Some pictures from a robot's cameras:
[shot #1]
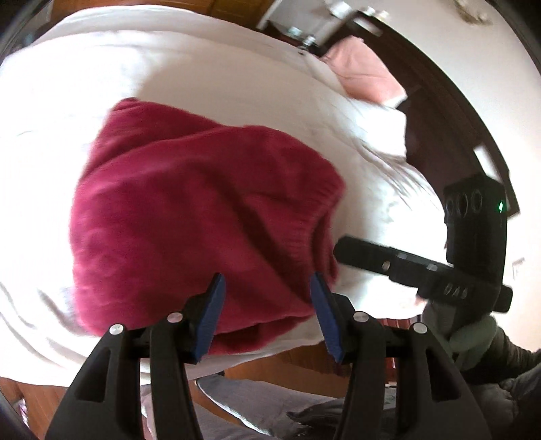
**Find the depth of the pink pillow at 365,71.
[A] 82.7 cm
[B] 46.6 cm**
[A] 82.7 cm

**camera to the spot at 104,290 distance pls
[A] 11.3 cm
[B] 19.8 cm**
[A] 11.3 cm

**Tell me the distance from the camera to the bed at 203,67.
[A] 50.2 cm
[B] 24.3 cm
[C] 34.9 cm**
[C] 34.9 cm

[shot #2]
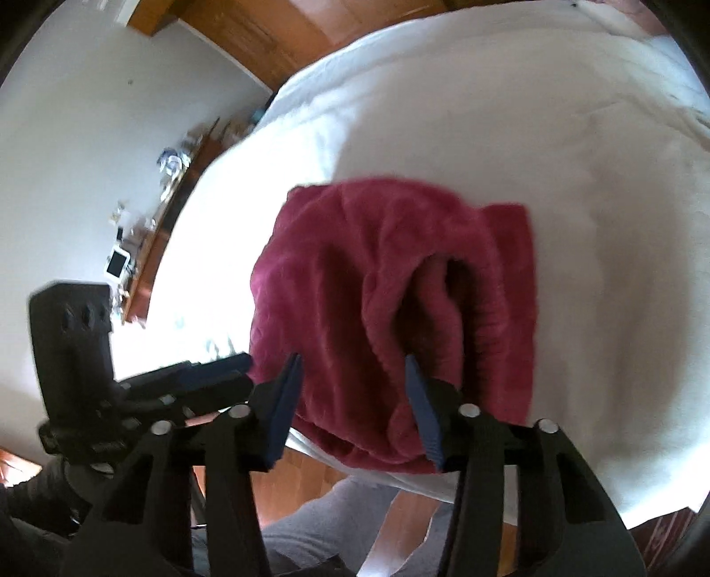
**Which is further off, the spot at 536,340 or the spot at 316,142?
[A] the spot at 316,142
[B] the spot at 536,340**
[A] the spot at 316,142

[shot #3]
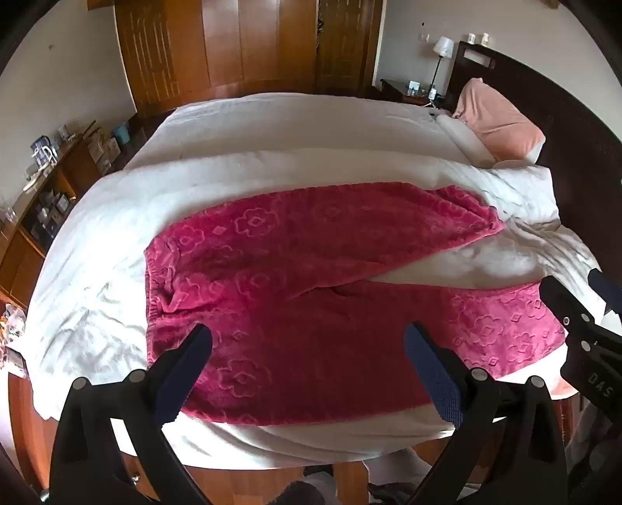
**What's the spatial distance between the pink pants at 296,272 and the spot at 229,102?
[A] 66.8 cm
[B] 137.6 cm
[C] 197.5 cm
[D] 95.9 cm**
[B] 137.6 cm

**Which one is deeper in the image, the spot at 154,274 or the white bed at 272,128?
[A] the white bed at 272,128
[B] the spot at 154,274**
[A] the white bed at 272,128

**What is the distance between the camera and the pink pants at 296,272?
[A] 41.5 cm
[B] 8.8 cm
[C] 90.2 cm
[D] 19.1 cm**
[A] 41.5 cm

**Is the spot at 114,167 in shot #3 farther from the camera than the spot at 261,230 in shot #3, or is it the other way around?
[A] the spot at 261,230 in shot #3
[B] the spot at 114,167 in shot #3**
[B] the spot at 114,167 in shot #3

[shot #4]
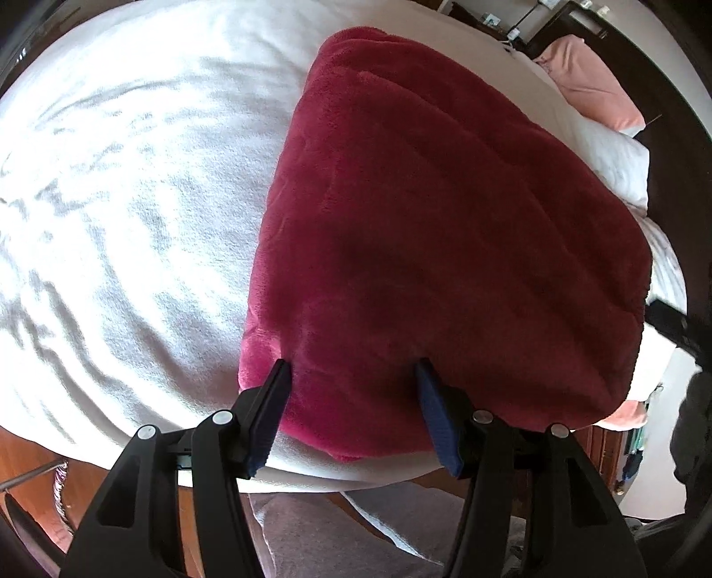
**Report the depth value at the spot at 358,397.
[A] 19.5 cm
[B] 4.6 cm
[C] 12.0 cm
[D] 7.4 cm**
[C] 12.0 cm

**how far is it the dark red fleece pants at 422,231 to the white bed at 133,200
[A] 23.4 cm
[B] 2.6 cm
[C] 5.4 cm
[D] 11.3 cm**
[A] 23.4 cm

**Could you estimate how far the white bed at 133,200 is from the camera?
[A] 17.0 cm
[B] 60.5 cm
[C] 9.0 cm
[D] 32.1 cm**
[A] 17.0 cm

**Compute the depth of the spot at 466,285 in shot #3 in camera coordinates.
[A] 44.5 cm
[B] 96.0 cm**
[A] 44.5 cm

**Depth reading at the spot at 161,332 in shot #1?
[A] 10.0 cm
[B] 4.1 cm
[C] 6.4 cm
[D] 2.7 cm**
[C] 6.4 cm

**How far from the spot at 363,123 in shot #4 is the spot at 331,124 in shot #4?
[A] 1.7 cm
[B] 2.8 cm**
[A] 1.7 cm

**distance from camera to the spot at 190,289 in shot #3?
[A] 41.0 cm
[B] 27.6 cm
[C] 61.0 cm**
[A] 41.0 cm

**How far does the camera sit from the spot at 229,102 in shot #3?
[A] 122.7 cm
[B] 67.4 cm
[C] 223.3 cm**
[A] 122.7 cm

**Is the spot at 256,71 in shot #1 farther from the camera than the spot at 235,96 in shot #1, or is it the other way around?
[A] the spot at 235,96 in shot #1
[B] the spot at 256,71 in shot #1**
[B] the spot at 256,71 in shot #1

